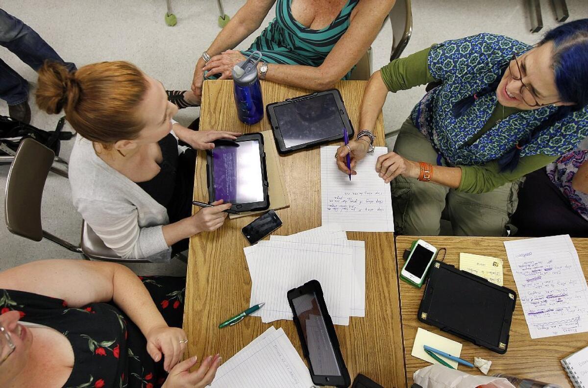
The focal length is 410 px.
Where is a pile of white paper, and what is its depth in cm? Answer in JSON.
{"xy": [306, 267], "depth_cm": 113.2}
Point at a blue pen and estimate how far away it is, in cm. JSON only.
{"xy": [347, 142], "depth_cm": 122.5}
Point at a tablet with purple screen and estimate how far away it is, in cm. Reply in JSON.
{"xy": [238, 173], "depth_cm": 121.7}
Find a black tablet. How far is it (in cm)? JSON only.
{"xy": [467, 306], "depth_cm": 109.9}
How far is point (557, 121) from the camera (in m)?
1.144
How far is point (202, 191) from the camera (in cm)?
120.8
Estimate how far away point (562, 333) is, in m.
1.087
